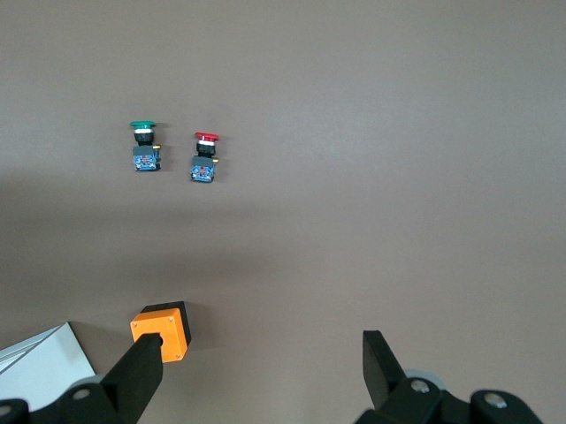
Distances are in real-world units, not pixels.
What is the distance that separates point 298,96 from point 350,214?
0.22m

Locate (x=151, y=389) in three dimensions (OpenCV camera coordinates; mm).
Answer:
(-54, 72, 138)

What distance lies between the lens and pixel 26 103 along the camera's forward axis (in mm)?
557

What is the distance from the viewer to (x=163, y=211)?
1.929 feet

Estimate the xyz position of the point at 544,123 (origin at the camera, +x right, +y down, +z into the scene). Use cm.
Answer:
(44.3, -15.4, 57.9)

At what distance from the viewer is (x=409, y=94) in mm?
568

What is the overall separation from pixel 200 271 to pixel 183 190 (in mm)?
146

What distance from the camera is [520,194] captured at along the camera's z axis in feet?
1.96

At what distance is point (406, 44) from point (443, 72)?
7.8 centimetres

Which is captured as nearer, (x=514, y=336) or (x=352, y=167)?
(x=352, y=167)

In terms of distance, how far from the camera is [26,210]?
58.2cm

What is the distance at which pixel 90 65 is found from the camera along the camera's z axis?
0.55m

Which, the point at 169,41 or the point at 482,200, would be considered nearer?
the point at 169,41

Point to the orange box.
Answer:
[162,331]

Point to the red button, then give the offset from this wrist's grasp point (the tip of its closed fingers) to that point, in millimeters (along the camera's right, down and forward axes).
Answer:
(203, 155), offset (-121, -153, 390)

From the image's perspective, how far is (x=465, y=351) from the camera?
63.7 centimetres

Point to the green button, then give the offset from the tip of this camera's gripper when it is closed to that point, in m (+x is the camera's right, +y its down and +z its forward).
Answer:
[143,146], offset (-0.215, -0.167, 0.381)

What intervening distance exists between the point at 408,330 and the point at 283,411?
28.2 centimetres

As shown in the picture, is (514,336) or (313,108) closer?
(313,108)

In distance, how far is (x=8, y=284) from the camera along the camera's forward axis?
60.0 cm
